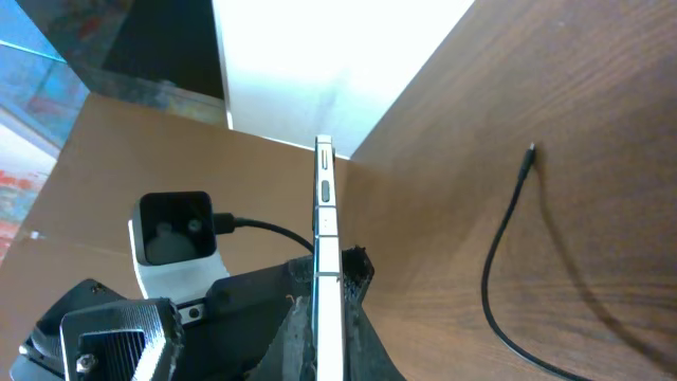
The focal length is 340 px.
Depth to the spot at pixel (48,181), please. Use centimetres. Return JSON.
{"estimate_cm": 88.6}
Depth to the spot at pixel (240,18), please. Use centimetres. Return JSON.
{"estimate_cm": 60.0}
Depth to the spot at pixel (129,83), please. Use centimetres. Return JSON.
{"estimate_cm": 101.0}
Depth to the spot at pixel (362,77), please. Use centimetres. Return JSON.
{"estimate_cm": 68.8}
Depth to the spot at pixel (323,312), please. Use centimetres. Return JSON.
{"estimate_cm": 7.7}
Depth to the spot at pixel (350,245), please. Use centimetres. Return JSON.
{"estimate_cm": 78.7}
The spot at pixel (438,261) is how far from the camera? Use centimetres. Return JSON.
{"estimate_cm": 39.1}
